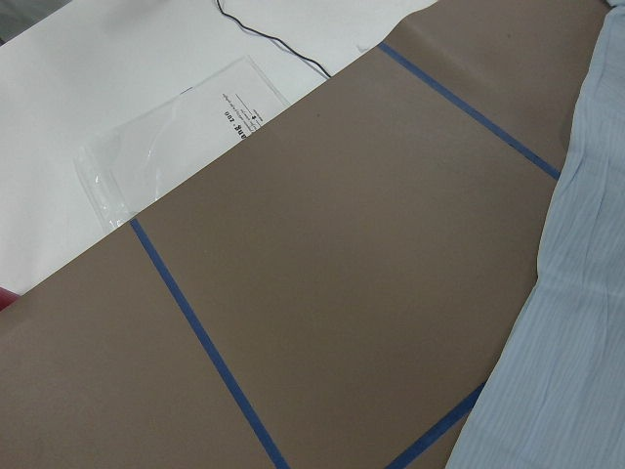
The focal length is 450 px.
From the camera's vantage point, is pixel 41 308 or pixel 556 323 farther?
pixel 41 308

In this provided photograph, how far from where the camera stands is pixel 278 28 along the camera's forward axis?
2.702ft

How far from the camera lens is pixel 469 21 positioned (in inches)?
23.93

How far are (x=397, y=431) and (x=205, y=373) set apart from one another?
19.7 centimetres

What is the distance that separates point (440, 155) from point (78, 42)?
786mm

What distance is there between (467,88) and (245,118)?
35.1cm

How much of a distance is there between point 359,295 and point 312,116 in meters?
0.250

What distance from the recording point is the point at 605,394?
389 mm

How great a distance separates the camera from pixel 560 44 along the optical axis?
565mm

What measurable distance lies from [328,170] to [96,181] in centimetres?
42.0

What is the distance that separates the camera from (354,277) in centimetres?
48.0

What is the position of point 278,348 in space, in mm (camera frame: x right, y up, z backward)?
(-35, -113, -461)

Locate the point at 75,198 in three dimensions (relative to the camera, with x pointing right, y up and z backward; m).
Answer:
(-0.383, 0.062, -0.732)

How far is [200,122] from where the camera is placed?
75.6cm

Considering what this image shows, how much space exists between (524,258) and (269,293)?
0.870ft

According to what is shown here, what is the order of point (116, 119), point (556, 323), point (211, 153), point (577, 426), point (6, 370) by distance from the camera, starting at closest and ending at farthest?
point (577, 426) < point (556, 323) < point (6, 370) < point (211, 153) < point (116, 119)

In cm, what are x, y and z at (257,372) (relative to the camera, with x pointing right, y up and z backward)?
(-5.6, -13.6, -45.5)

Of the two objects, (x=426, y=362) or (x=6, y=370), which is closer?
(x=426, y=362)

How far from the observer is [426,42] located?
0.603m

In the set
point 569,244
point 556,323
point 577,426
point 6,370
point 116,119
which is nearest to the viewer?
point 577,426

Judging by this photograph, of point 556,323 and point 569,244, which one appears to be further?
point 569,244

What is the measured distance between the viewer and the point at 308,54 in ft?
2.568

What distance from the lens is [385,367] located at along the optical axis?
435mm
